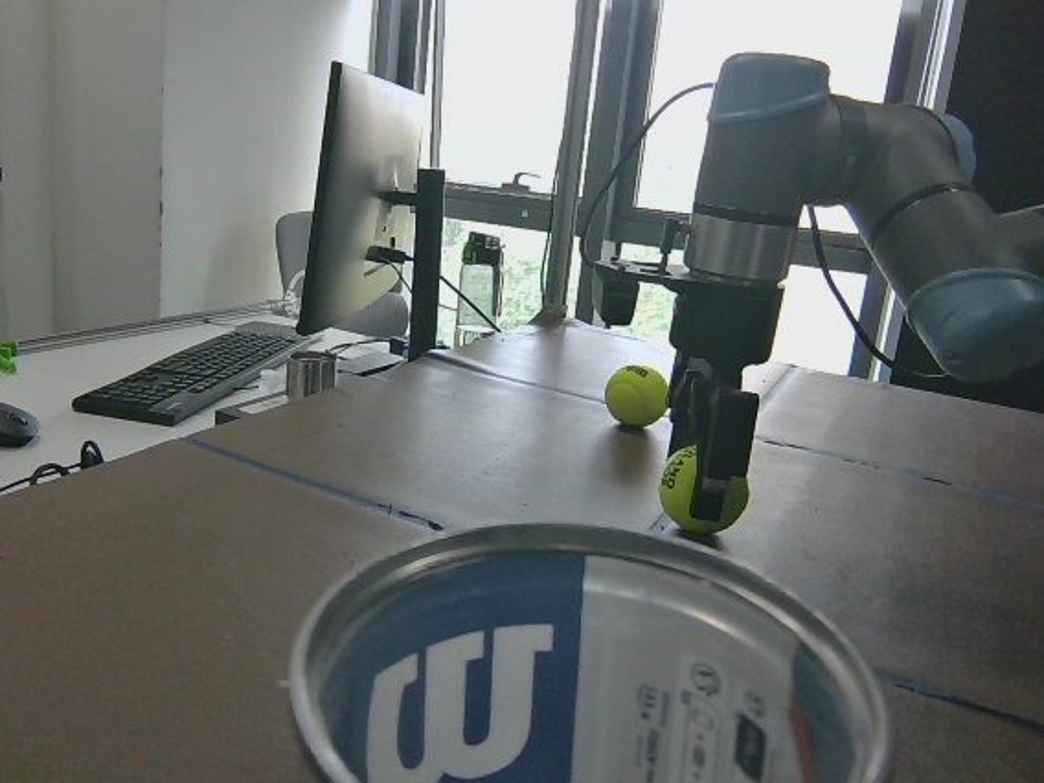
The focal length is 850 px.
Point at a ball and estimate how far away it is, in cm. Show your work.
Location: (635, 392)
Endpoints: (636, 364), (636, 425)
Size in pixels = 425 - 364 = 61 px
Real size ~ 6.2 cm
Depth = focal length * real size / size in pixels = 850 * 6.2 / 61 = 86.4 cm
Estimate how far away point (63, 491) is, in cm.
62.5
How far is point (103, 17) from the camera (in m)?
2.220
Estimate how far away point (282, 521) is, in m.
0.613
